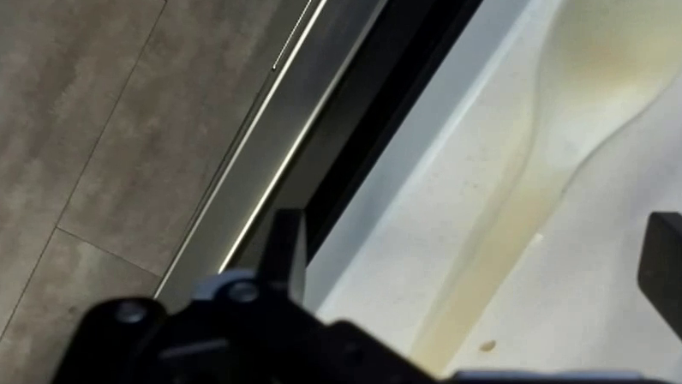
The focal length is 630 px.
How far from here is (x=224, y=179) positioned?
225 millimetres

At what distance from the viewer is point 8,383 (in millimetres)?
1278

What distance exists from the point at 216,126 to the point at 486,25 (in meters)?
0.928

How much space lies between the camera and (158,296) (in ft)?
0.800

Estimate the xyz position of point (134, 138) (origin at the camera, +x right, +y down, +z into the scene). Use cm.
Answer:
(-34.9, -9.1, 106.8)

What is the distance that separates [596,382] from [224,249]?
163 mm

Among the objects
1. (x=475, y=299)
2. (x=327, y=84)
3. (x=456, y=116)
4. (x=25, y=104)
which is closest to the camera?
(x=456, y=116)

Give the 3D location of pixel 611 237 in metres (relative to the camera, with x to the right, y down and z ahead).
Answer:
(0.076, 0.013, 0.176)

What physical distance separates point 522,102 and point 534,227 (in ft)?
0.120

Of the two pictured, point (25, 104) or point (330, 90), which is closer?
point (330, 90)

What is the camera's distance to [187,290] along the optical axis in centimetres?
24.3

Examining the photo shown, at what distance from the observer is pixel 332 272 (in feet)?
0.623

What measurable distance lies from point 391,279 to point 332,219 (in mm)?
52

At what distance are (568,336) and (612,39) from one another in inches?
3.51

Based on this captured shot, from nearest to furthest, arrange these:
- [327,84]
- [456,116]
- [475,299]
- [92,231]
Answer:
[456,116] < [475,299] < [327,84] < [92,231]

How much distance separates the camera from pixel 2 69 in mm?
1020

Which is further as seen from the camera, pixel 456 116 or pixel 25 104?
pixel 25 104

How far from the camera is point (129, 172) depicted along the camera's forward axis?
1.094 m

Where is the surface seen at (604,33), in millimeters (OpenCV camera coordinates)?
(65, -39, 151)

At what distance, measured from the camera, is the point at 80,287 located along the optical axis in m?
1.187

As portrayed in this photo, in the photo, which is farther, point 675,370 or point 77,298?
point 77,298

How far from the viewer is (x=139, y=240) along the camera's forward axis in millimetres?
1148

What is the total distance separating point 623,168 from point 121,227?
1.080 metres
